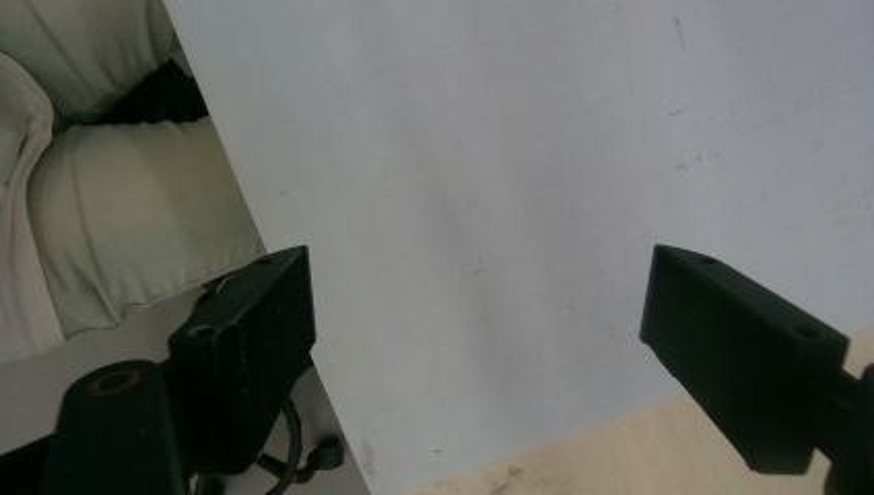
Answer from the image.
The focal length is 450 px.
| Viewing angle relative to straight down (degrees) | 6 deg |
